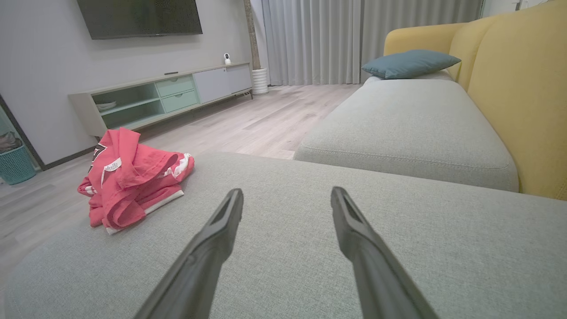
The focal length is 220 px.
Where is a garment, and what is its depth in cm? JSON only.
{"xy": [133, 181], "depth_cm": 35.1}
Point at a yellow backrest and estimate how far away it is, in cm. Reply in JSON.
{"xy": [522, 89], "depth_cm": 54.9}
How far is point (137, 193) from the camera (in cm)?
37.5
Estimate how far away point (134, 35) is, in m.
2.014
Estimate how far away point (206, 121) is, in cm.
239.9
